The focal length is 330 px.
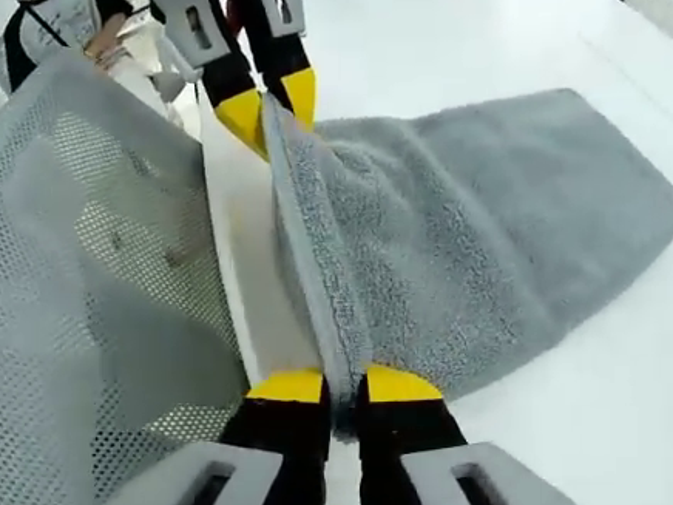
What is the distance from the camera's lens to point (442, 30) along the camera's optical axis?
0.339 m

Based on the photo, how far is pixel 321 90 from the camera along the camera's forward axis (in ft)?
0.968

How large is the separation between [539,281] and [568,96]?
23.2 cm

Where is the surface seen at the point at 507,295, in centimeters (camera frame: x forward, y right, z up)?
(17.6, 10.1, -2.8)

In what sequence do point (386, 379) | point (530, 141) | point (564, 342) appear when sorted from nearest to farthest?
1. point (386, 379)
2. point (564, 342)
3. point (530, 141)

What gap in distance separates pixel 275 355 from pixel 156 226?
0.386 feet

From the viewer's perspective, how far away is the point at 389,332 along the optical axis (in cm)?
17.2

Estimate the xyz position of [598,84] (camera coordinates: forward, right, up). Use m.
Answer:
(0.276, 0.339, 0.205)

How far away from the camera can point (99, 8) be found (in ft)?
1.970

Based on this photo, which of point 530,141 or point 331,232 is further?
point 530,141

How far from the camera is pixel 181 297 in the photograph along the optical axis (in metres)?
0.191

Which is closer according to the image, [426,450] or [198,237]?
[426,450]

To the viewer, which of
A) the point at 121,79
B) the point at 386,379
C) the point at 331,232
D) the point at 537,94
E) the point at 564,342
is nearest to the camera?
the point at 386,379

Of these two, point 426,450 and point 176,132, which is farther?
point 176,132

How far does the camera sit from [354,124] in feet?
0.788

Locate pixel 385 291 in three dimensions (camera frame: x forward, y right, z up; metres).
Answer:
(0.180, 0.027, -0.022)

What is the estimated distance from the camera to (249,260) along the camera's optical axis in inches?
8.64

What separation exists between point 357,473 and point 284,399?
107 millimetres

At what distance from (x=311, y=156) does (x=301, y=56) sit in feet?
0.226

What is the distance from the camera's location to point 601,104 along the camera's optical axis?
0.258 metres

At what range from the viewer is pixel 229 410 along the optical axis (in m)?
0.174

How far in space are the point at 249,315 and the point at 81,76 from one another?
219mm

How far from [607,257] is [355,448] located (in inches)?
8.42
